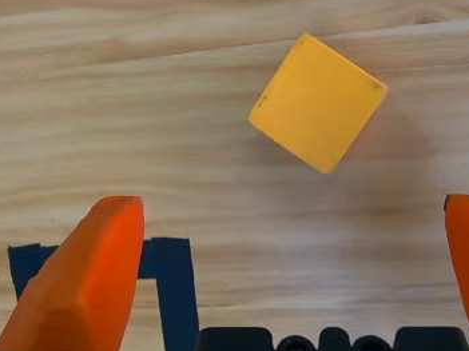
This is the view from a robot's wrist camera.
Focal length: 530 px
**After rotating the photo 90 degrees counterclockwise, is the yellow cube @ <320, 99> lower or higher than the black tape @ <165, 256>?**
Higher

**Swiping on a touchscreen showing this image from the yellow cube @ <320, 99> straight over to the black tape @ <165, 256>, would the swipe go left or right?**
Left

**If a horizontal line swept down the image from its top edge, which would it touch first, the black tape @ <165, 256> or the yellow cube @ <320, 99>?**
The yellow cube

